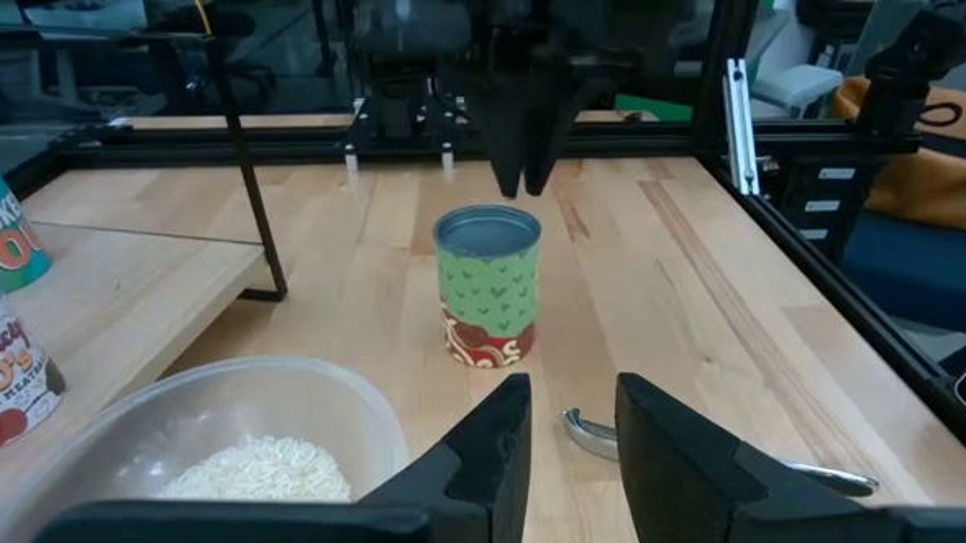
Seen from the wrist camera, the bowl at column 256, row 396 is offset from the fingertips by 14.8 cm to the left.
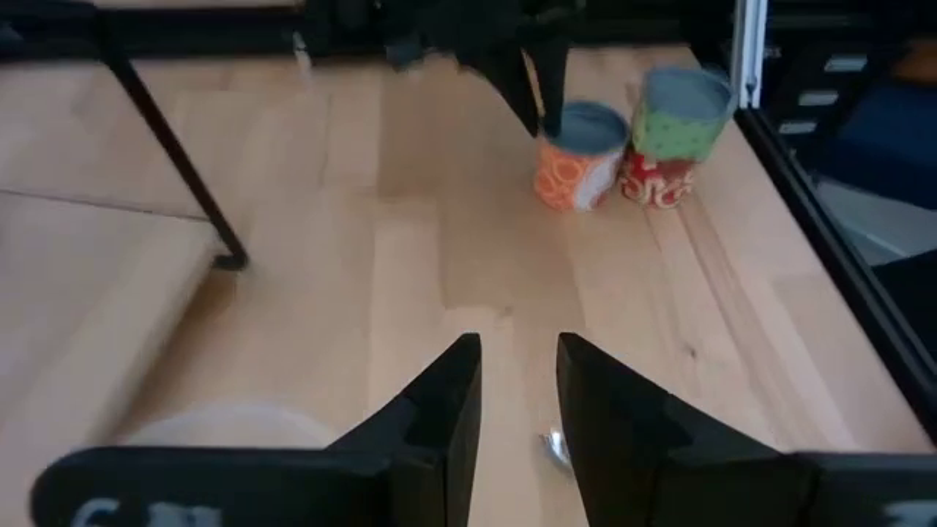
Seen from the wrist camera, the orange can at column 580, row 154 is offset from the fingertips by 6.3 cm to the right.
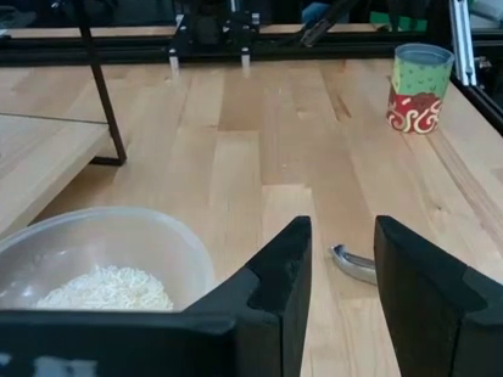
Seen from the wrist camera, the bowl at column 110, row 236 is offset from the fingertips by 14.6 cm to the left.
